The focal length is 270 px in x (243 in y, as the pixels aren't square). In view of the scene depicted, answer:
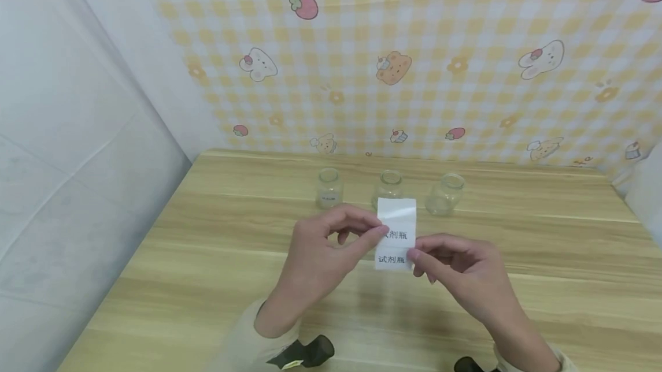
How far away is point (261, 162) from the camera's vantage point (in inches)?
27.46

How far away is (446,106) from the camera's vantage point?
0.558 m

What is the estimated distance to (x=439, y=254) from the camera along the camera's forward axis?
12.34 inches

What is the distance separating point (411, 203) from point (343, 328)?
0.890 feet

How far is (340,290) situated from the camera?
1.522 feet

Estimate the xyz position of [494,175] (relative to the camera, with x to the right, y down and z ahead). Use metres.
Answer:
(0.385, -0.028, 0.628)

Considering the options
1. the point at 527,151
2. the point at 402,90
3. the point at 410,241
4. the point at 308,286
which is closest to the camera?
the point at 308,286

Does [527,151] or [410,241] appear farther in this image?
[527,151]

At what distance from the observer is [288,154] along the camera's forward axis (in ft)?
2.309

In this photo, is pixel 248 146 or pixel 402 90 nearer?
pixel 402 90

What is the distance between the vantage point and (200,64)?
1.728 ft

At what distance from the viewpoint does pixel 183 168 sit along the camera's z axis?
0.699 m

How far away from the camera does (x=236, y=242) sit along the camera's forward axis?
21.28 inches

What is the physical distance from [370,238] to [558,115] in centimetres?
53.9

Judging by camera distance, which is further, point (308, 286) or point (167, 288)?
point (167, 288)

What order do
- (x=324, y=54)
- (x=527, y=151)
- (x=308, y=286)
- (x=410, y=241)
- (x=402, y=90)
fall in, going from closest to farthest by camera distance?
(x=308, y=286) < (x=410, y=241) < (x=324, y=54) < (x=402, y=90) < (x=527, y=151)

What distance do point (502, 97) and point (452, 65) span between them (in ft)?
0.418

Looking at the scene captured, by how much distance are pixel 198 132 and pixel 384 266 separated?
581mm

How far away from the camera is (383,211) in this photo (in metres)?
0.303

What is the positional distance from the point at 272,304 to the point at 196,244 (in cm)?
33.8

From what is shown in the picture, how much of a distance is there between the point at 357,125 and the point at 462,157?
276 millimetres

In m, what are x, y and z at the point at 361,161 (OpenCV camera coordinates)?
(0.078, -0.071, 0.689)

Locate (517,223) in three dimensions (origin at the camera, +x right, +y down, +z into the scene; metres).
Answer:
(0.377, 0.084, 0.540)
